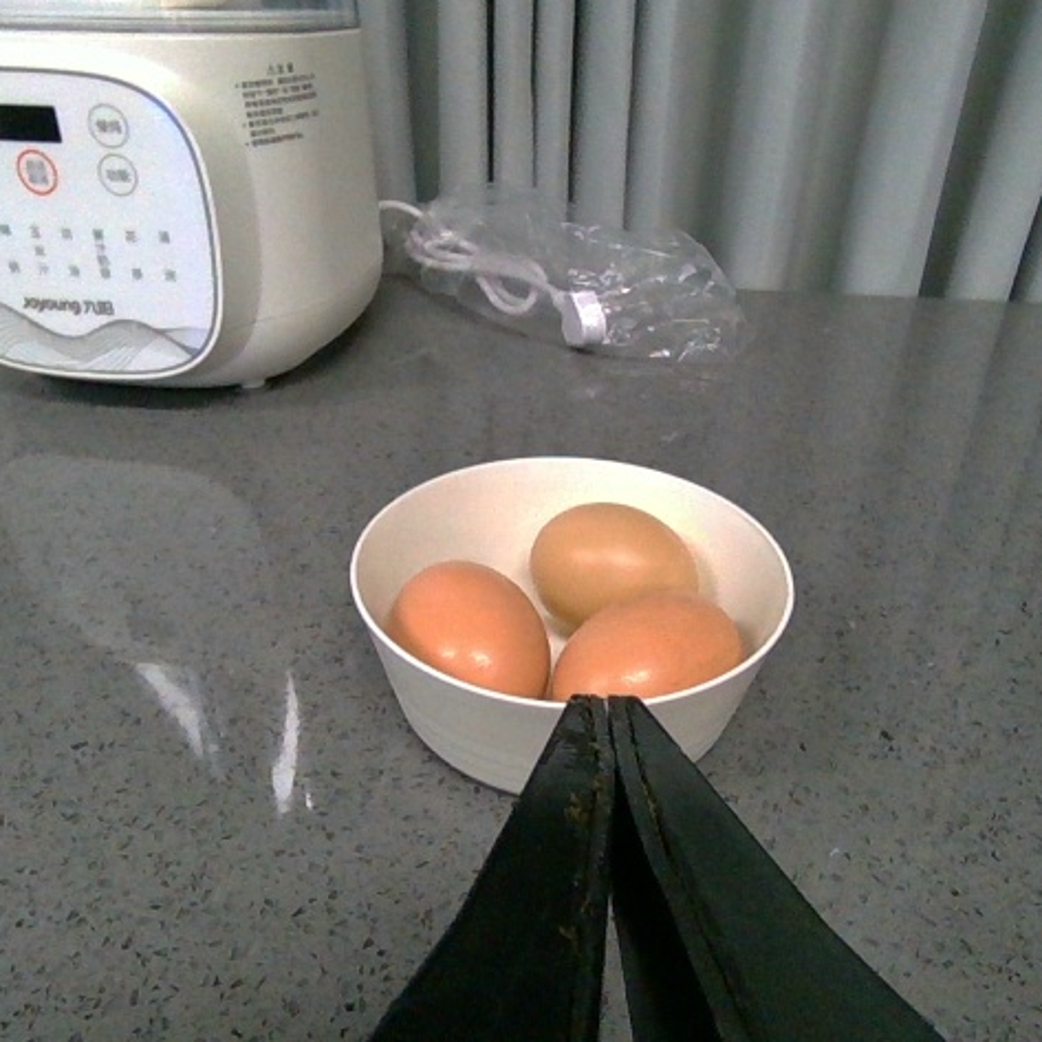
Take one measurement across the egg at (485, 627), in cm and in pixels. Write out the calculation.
Real size ≈ 4.3 cm
Edges: (400, 594), (549, 653)
Size in pixels = √((549 − 400)² + (653 − 594)²) = 160 px
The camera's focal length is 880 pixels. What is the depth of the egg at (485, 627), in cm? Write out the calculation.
Depth = focal length × real size / size in pixels = 880 × 4.3 / 160 = 23.6 cm
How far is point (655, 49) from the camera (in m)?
0.555
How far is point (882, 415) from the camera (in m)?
0.446
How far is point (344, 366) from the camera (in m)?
0.486
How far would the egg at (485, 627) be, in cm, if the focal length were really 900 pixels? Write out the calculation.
Depth = focal length × real size / size in pixels = 900 × 4.3 / 160 = 24.2 cm
